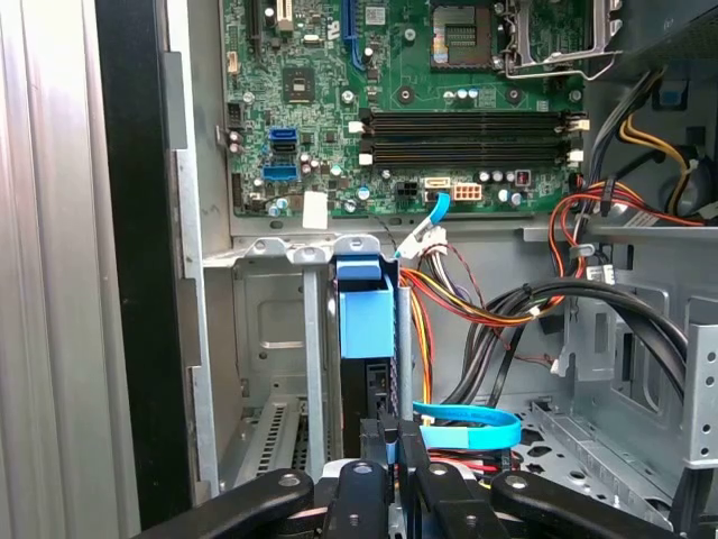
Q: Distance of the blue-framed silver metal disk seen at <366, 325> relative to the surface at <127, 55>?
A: 12.7 cm
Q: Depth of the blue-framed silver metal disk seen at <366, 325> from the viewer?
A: 17.8 cm
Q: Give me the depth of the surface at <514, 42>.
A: 30.5 cm
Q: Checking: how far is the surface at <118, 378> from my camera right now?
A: 34.0 cm
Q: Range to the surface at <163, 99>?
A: 14.9 cm
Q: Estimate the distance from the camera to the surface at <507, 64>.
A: 30.8 cm
